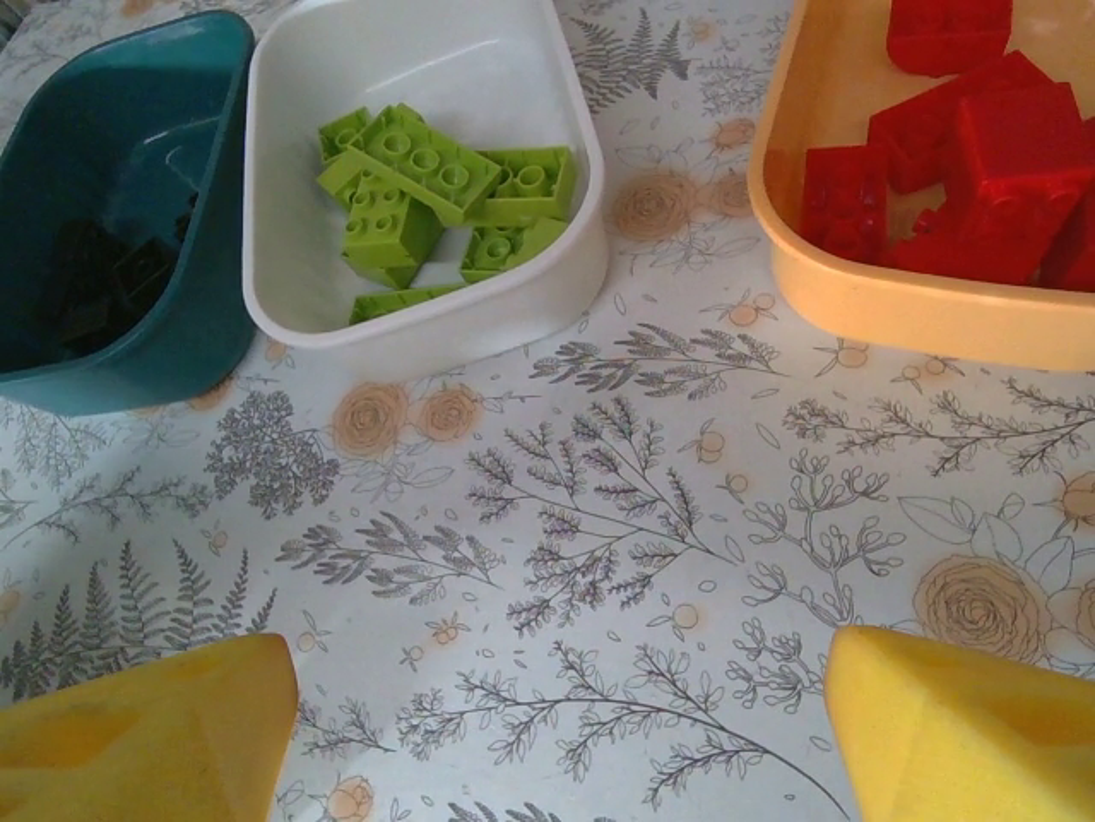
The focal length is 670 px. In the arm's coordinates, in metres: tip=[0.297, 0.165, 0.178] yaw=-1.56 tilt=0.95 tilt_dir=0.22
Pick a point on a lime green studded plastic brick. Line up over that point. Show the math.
Lime green studded plastic brick: pixel (413, 154)
Going straight down, the gripper lands at: (691, 719)
Error right in the picture: about -0.091 m
Error up in the picture: about 0.236 m
Picture right, in the arm's axes = (cos(yaw), sin(yaw)) = (cos(-1.56), sin(-1.56)) = (0.011, -1.000)
Picture up, in the arm's axes = (-sin(yaw), cos(yaw)) = (1.000, 0.011)
Move = error right * picture right + error up * picture up = -0.091 * (0.011, -1.000) + 0.236 * (1.000, 0.011) = (0.235, 0.094) m
New position = tip + move = (0.297, 0.165) + (0.235, 0.094) = (0.532, 0.259) m
Distance to move = sqrt(0.235^2 + 0.094^2) = 0.253 m
Lined up to begin with (within 0.02 m)? 0.253 >= 0.02, so no
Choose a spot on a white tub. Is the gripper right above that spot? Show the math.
White tub: pixel (485, 67)
Going straight down, the gripper lands at: (691, 719)
Error right in the picture: about -0.078 m
Error up in the picture: about 0.358 m
Picture right, in the arm's axes = (cos(yaw), sin(yaw)) = (cos(-1.56), sin(-1.56)) = (0.011, -1.000)
Picture up, in the arm's axes = (-sin(yaw), cos(yaw)) = (1.000, 0.011)
Move = error right * picture right + error up * picture up = -0.078 * (0.011, -1.000) + 0.358 * (1.000, 0.011) = (0.357, 0.082) m
New position = tip + move = (0.297, 0.165) + (0.357, 0.082) = (0.654, 0.247) m
Distance to move = sqrt(0.357^2 + 0.082^2) = 0.366 m
Lined up (within 0.02 m)? 0.366 >= 0.02, so no
